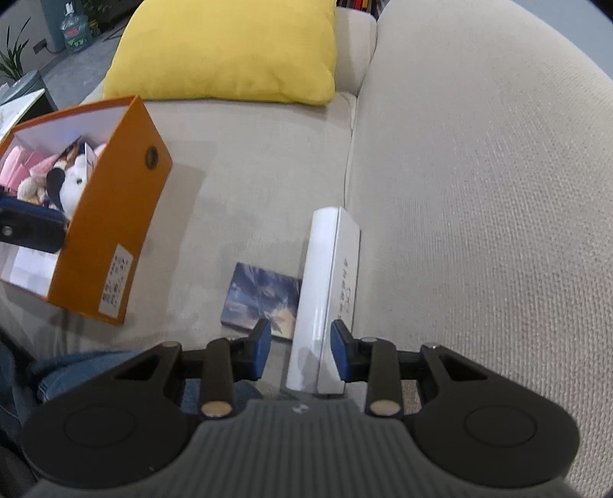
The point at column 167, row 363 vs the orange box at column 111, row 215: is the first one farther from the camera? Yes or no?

No

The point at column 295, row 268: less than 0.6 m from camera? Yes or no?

Yes

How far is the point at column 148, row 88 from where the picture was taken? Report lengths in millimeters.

361 mm

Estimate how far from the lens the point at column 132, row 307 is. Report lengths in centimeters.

24.8 cm

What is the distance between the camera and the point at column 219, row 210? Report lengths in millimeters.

282 mm

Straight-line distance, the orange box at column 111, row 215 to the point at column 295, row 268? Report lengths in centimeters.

17.7 cm

